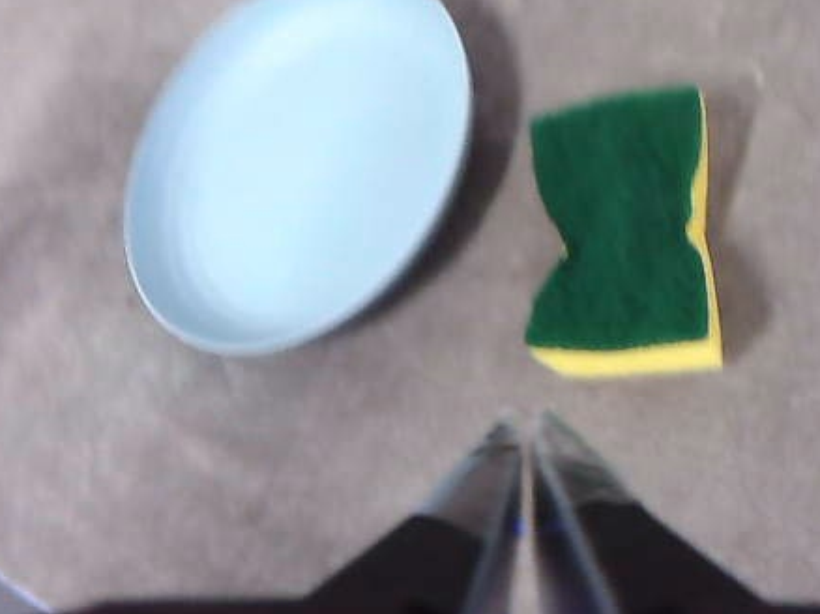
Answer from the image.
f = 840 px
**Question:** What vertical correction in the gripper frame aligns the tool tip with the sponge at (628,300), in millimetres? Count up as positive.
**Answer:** -40

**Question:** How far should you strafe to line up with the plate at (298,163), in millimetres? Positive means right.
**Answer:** -114

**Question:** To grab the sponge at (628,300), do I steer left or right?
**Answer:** right

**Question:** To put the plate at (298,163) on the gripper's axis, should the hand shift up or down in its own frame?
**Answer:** down

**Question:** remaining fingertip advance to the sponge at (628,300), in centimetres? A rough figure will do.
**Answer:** 15

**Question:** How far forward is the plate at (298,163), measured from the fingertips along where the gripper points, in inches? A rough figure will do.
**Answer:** 12

